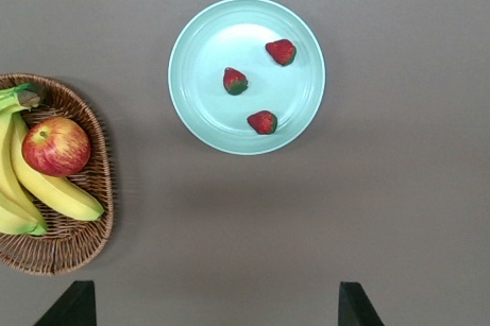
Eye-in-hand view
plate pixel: (193, 104)
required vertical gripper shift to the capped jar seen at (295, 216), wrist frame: Not in frame.
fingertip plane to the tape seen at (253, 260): No tape in view.
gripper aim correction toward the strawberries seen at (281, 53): Right by 5 cm, up by 13 cm.
